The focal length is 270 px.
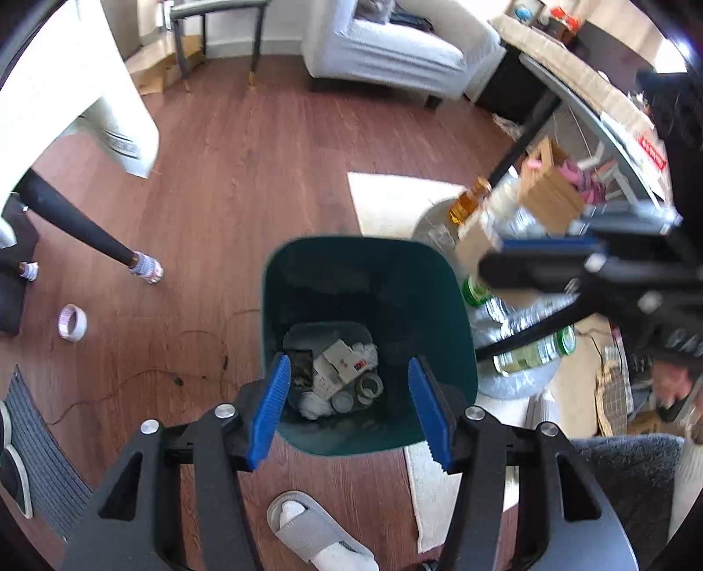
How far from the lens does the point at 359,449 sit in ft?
0.732

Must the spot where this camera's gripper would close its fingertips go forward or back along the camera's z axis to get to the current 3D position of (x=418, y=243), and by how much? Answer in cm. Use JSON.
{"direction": "forward", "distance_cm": 17.8}

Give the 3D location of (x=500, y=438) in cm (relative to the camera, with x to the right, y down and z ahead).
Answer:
(4.2, 4.2, 5.9)

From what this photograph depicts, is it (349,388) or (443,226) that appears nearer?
(349,388)

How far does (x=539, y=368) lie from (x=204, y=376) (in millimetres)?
695

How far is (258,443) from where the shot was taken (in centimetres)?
6.8

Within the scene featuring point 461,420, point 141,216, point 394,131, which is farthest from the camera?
point 394,131

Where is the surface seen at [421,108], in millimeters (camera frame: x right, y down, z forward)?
(331, -838, 1005)

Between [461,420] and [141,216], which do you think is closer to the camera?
[461,420]

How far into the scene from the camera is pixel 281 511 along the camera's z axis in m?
0.364

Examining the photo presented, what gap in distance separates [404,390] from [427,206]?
53.5cm

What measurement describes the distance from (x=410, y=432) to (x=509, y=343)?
207mm

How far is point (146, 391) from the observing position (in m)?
0.404

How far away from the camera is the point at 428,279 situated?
0.344 meters

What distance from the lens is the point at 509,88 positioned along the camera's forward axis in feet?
3.505

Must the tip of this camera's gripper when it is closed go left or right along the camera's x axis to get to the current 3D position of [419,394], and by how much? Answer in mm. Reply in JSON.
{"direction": "right", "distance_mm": 27}

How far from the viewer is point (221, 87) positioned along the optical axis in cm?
80.6

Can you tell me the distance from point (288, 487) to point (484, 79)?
1988mm

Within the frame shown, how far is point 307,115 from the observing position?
802 millimetres

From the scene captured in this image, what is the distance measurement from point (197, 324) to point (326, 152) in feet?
1.971

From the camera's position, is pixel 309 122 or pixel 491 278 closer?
pixel 491 278

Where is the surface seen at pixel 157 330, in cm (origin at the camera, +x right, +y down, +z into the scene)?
(-40.1, 8.2, 45.6)

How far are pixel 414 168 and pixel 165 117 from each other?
95.7 cm

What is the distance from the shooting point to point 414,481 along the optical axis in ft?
1.475

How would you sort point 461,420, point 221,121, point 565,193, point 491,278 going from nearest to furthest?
point 461,420 → point 491,278 → point 565,193 → point 221,121

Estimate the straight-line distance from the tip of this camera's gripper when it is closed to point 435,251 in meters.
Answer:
0.222

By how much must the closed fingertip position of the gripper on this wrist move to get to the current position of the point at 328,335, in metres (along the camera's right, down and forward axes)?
(-0.039, 0.052, 0.392)
